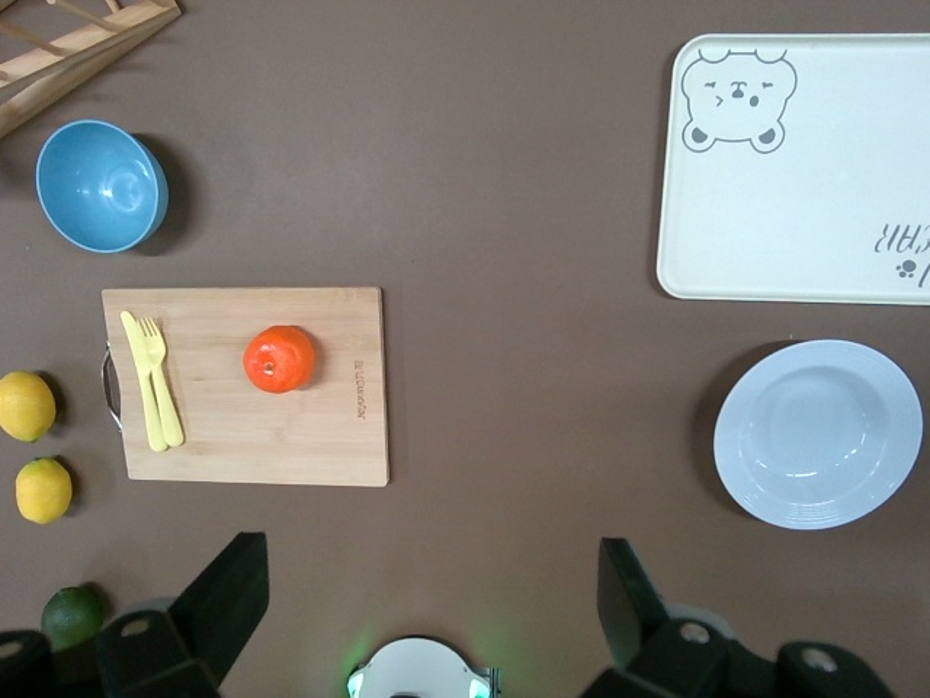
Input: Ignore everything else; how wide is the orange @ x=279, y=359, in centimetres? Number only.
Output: 7.4
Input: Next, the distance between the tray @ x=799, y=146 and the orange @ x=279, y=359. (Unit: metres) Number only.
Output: 0.590
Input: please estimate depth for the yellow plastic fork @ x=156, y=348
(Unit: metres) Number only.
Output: 0.656
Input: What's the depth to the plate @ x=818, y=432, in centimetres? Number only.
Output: 63.5
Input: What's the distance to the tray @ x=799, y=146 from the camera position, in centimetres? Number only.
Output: 58.3
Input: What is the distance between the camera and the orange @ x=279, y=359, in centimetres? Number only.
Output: 59.6
